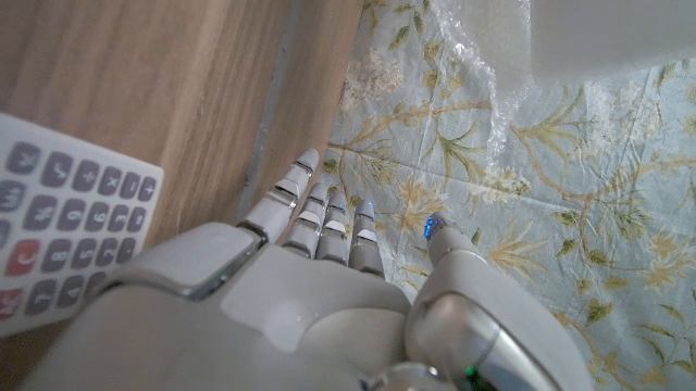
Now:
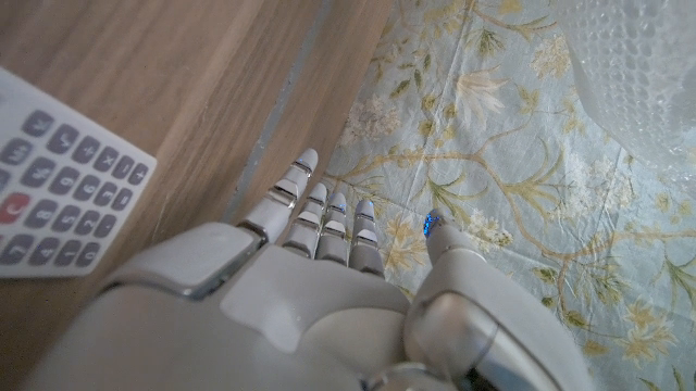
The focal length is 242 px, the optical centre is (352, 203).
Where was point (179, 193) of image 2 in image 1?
[192, 198]
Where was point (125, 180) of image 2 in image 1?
[135, 199]
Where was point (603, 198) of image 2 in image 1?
[628, 129]
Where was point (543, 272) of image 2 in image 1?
[564, 215]
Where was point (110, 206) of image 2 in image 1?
[126, 230]
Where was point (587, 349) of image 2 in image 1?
[609, 284]
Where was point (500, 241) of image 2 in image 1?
[518, 190]
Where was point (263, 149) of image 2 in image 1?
[267, 132]
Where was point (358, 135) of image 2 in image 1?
[359, 97]
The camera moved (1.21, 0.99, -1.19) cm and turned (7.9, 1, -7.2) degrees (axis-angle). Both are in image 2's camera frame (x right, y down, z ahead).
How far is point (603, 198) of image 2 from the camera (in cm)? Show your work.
Match in image 1: (628, 129)
Lens distortion: small
Corrected for the turn = (628, 129) rotated by (-7.9, -1, 7.2) degrees = (617, 198)
Disparity in x = 617 - 603 = 14 px
Pixels from centre = 617 - 352 = 265 px
Depth = (focal length * move right - pixels from centre * move ahead) / disparity = (242 * 1.21 - 265 * (-1.19)) / 14 = (292.82 - (-315.35)) / 14 = 608.17 / 14 = 43.4 cm
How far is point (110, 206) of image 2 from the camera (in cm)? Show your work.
Match in image 1: (126, 230)
Lens distortion: small
Corrected for the turn = (126, 230) rotated by (-7.9, -1, 7.2) degrees = (110, 235)
Disparity in y = 235 - 206 = 29 px
Pixels from centre = 235 - 203 = 32 px
Depth = (focal length * move down - pixels from centre * move ahead) / disparity = (242 * 0.99 - 32 * (-1.19)) / 29 = (239.58 - (-38.08)) / 29 = 277.66 / 29 = 9.6 cm
